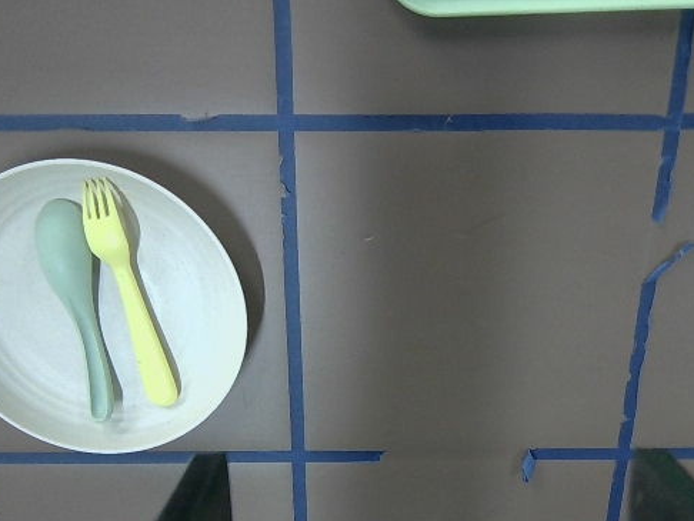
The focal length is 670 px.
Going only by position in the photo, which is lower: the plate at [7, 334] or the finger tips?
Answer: The finger tips
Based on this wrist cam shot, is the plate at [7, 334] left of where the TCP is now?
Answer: Yes
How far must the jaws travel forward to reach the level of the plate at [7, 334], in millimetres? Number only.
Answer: 279
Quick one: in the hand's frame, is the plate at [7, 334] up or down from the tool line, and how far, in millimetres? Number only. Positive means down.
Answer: 41
